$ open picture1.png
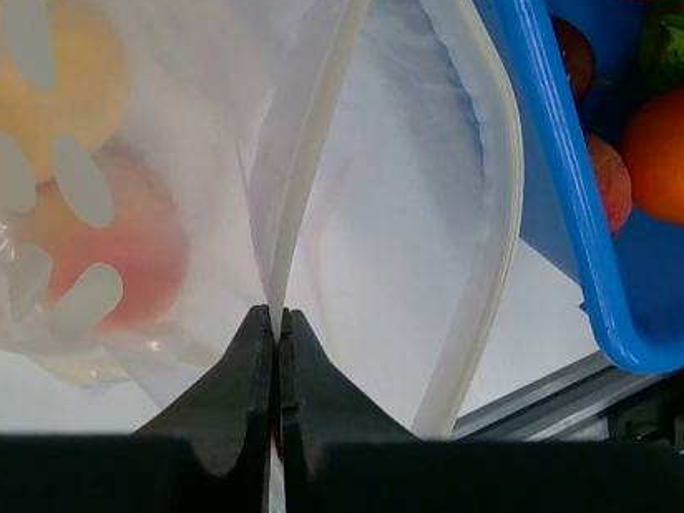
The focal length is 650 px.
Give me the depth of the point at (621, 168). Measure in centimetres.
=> 35.6 centimetres
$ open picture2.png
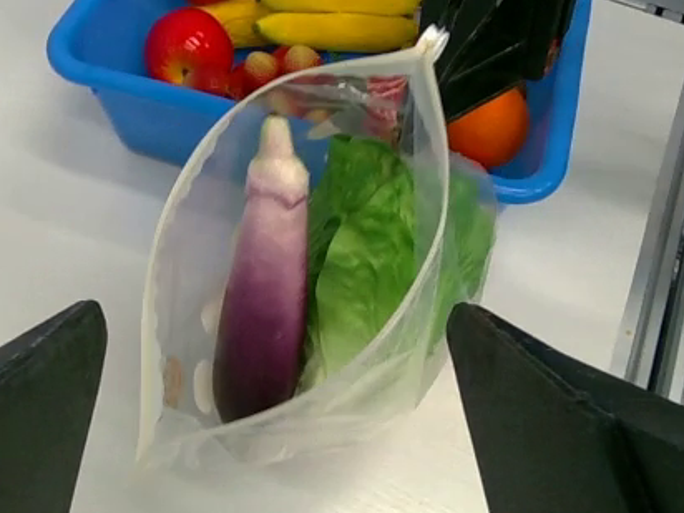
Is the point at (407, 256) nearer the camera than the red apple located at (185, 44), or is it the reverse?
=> The point at (407, 256)
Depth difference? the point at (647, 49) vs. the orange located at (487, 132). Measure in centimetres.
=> 19.1 centimetres
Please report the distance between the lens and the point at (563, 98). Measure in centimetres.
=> 48.3 centimetres
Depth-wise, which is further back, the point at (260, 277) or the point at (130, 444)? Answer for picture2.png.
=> The point at (130, 444)
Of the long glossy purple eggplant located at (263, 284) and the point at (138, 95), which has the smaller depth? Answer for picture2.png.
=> The long glossy purple eggplant located at (263, 284)
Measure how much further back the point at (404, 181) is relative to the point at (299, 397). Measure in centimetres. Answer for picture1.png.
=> 28.5 centimetres
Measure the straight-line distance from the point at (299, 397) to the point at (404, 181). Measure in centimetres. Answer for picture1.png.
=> 29.5 centimetres
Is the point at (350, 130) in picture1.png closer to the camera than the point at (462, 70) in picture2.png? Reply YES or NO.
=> NO
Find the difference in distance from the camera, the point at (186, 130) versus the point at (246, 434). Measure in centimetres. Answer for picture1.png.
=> 24.6 centimetres
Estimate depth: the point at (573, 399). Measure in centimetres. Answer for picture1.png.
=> 49.1 centimetres
